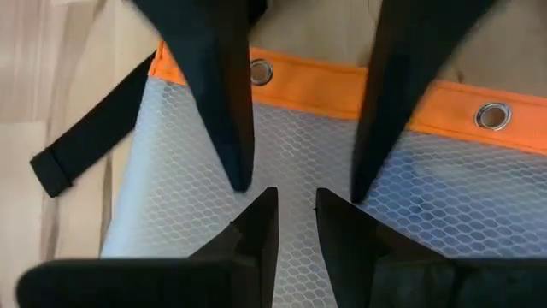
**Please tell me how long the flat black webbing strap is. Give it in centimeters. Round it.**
Approximately 8 cm.

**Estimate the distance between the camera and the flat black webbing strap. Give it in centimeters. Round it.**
Approximately 16 cm.

